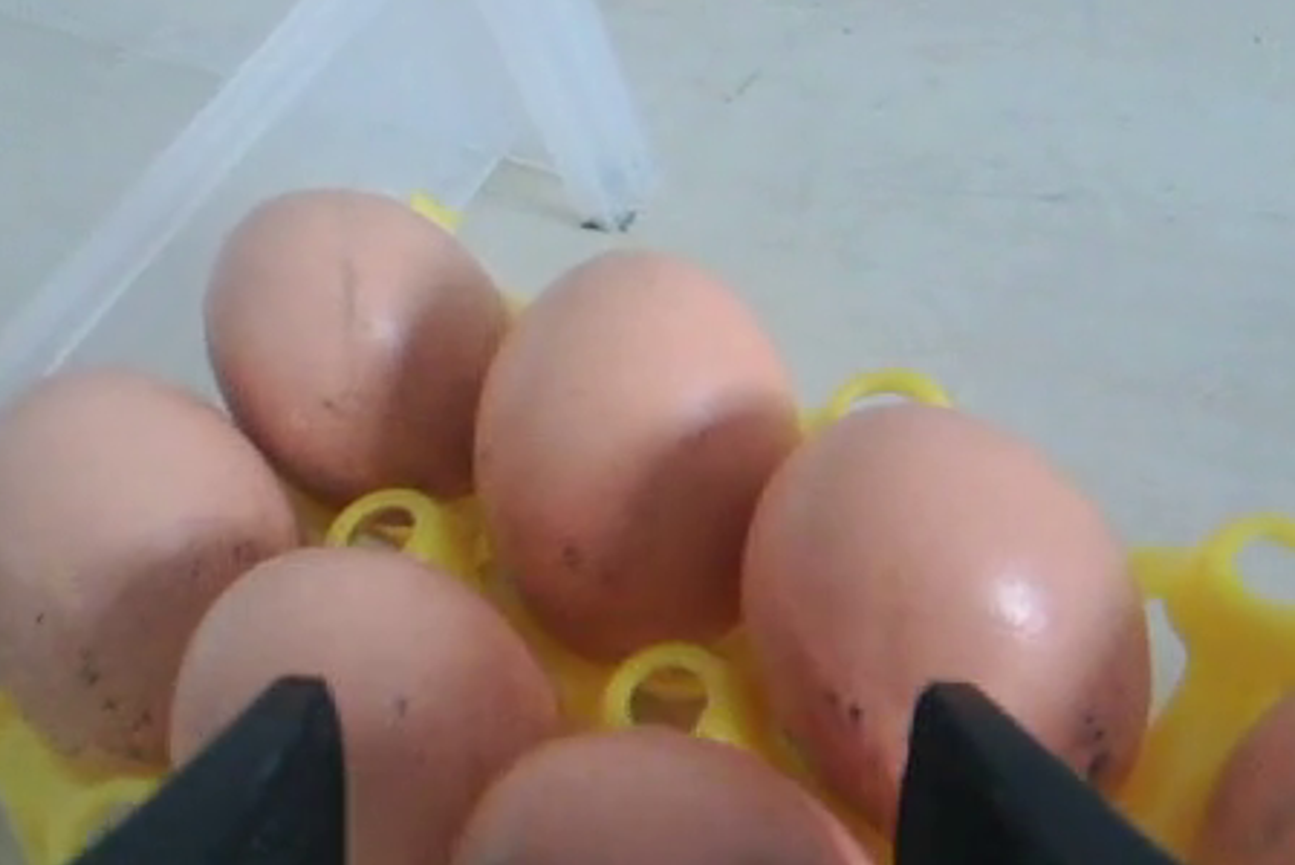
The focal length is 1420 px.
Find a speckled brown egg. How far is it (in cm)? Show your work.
Position in the image: (356, 322)
Endpoints: (313, 496), (383, 198)
Apparent size = √((383 - 313)² + (496 - 198)²) = 306 px
Real size ≈ 4.3 cm
Depth = focal length · real size / apparent size = 1420 · 4.3 / 306 = 20.0 cm
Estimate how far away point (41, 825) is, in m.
0.188
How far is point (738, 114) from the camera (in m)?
0.290
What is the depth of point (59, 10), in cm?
36.6
